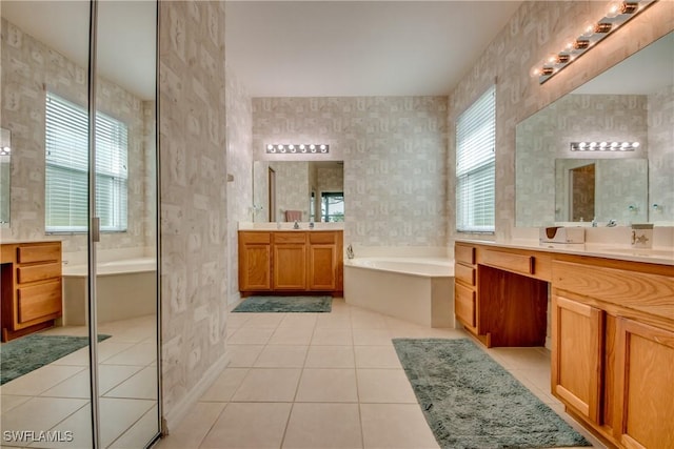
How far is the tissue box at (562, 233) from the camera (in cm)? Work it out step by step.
Opposite edges: (539, 235), (585, 235)
Real size ≈ 29.7 cm
Size in pixels = 585 − 539 = 46 px
Focal length ≈ 300 px
Distance from the camera = focal length × real size / size in pixels = 300 × 29.7 / 46 = 193.7 cm
